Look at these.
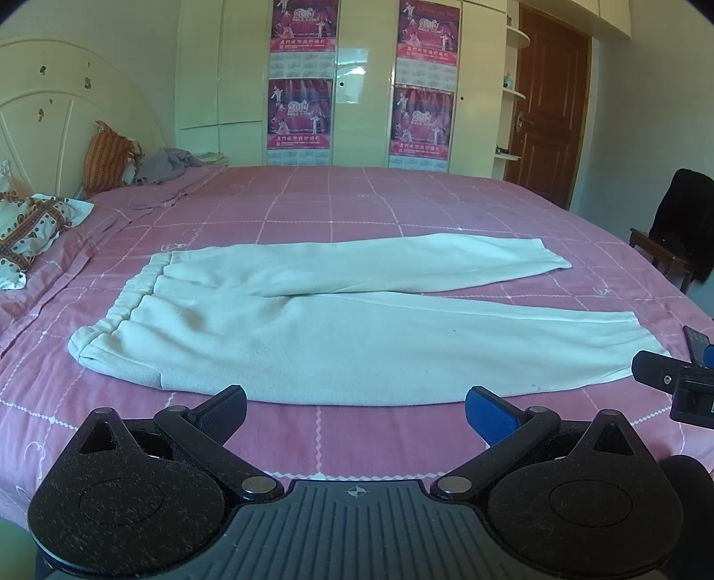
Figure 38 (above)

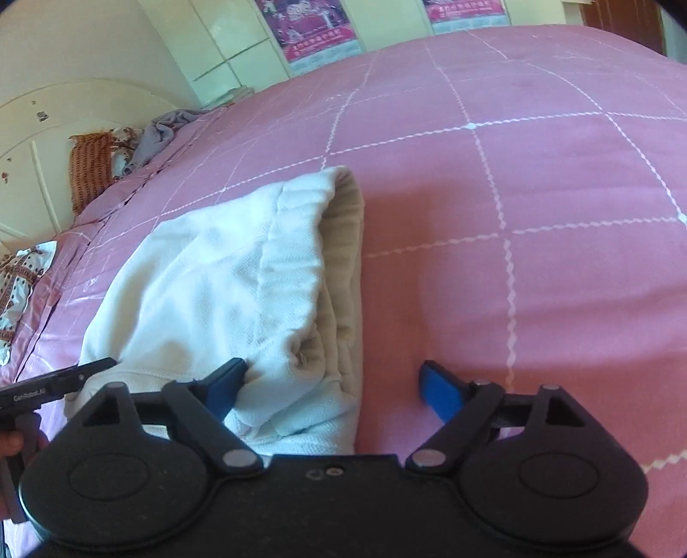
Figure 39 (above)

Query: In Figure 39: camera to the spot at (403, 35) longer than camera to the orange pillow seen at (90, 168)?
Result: Yes.
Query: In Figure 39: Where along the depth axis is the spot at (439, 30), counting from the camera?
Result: 43.1 inches.
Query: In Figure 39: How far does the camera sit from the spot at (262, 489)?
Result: 1.9 inches.
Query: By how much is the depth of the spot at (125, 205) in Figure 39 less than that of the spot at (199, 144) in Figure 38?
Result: 43.1 inches.
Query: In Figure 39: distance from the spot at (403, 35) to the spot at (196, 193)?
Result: 55.3 inches.
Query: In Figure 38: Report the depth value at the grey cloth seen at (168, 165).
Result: 44.1 inches.
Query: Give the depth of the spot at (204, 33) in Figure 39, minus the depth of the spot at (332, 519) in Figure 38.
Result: 45.4 inches.
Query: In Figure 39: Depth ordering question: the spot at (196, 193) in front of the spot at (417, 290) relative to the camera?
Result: No.
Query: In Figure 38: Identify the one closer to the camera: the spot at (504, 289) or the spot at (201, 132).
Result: The spot at (504, 289).
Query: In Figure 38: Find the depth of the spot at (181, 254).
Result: 21.8 inches.
